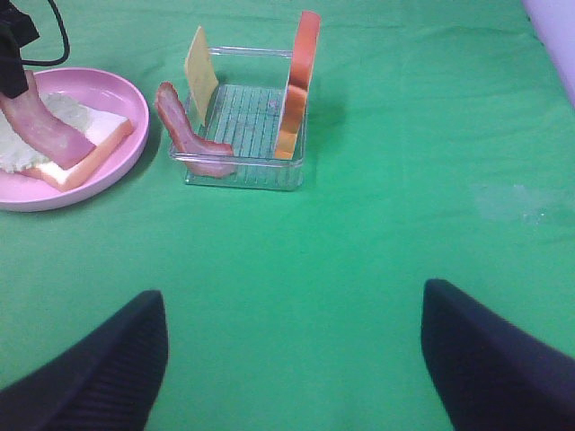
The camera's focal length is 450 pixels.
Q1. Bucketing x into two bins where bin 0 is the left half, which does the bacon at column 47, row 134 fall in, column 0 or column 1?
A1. column 0

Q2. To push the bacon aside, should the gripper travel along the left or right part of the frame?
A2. left

